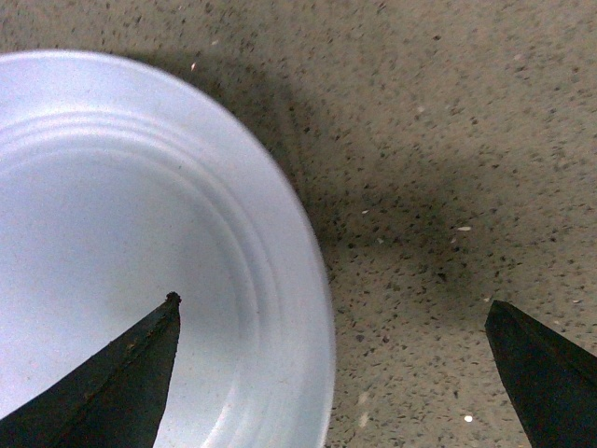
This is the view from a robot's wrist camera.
- the light blue plate at [141, 234] left or right of hand: left
- the light blue plate at [141, 234] distance from viewpoint: 14.9 cm
